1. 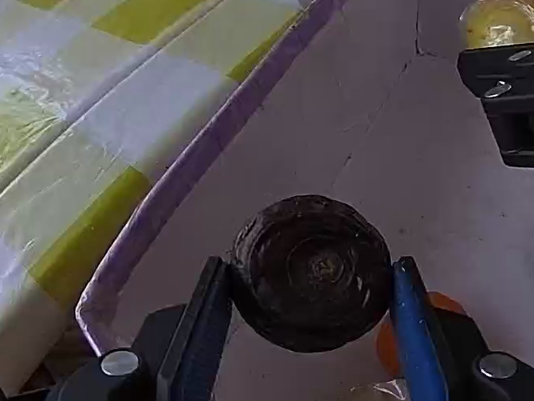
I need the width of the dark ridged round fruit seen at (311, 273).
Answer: 4 cm.
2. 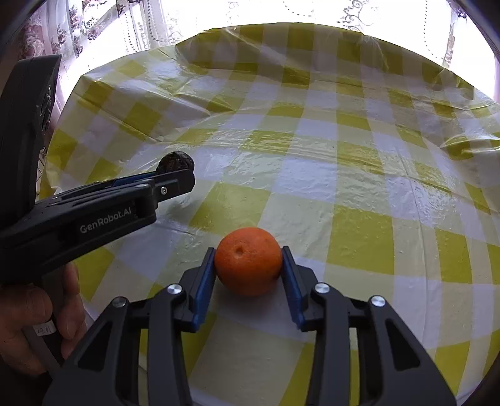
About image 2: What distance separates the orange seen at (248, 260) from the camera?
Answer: 10 cm.
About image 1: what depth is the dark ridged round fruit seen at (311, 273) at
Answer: 11 cm.
